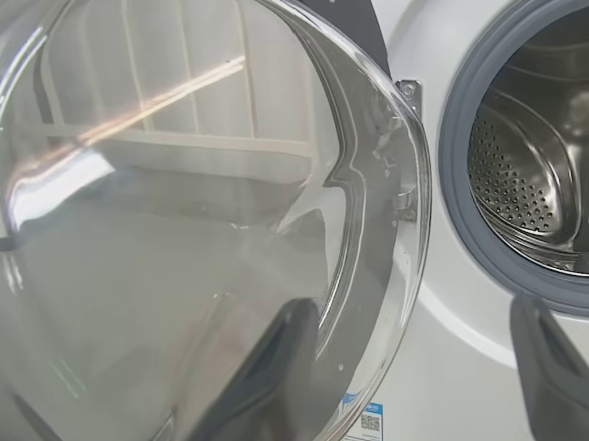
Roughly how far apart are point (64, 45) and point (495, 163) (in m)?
0.638

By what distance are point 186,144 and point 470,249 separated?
0.350m

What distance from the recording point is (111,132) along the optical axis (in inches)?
8.59

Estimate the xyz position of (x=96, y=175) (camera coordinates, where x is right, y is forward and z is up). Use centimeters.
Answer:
(-7.7, 21.7, 1.8)

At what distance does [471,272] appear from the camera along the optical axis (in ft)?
1.655

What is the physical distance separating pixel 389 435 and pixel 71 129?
56.4 centimetres

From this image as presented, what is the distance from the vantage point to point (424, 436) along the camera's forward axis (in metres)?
0.599

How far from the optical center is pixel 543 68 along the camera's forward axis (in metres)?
0.649

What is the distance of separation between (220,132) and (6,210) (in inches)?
3.68

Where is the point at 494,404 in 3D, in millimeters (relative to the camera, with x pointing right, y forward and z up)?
(232, 535, -219)

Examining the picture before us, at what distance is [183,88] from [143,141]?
30 millimetres

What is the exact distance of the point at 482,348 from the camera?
1.692 ft

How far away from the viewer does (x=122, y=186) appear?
0.737 ft

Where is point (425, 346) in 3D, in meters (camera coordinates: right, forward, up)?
(0.150, 0.545, -0.148)

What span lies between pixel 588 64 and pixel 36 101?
0.675 m

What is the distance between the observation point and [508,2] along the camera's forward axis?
0.394 meters

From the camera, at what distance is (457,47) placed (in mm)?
427

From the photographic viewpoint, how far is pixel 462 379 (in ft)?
1.774
